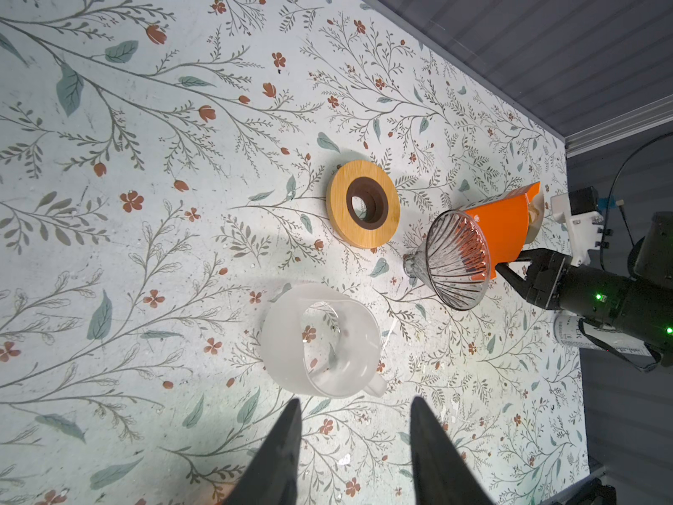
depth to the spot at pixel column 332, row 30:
37 cm.
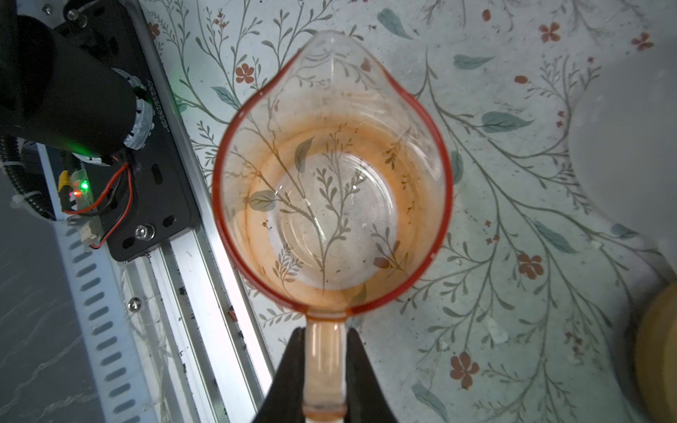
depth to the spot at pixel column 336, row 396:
6 cm.
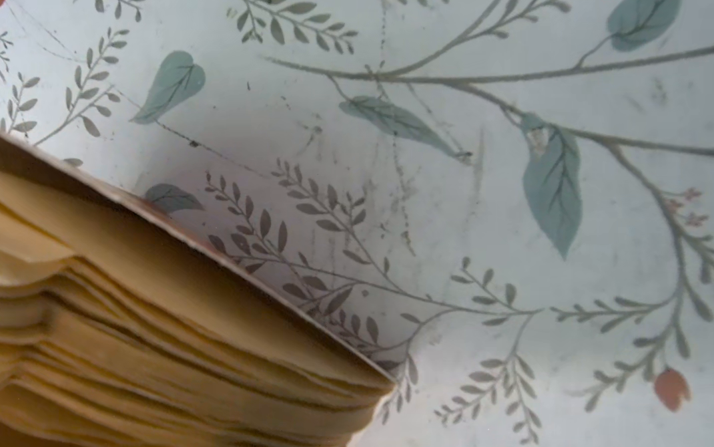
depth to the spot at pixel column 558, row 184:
15 cm.
